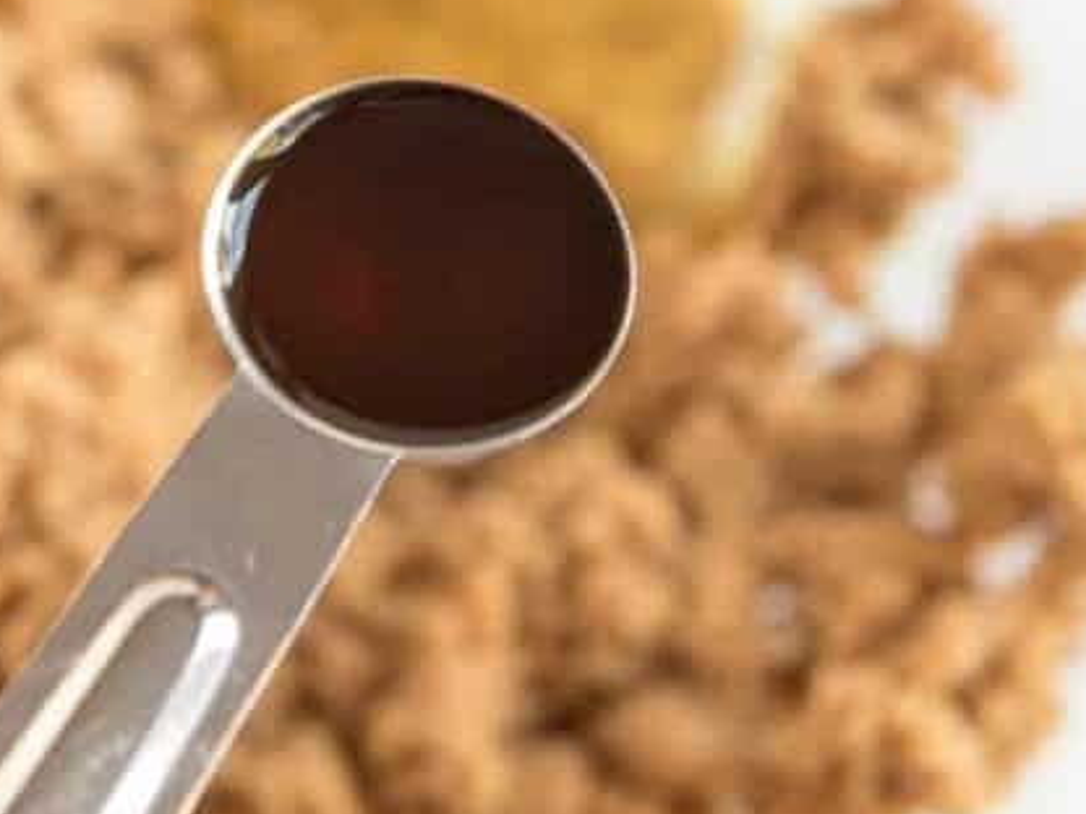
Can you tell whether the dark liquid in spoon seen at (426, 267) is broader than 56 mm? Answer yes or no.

no

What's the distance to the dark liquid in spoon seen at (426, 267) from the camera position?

284 mm

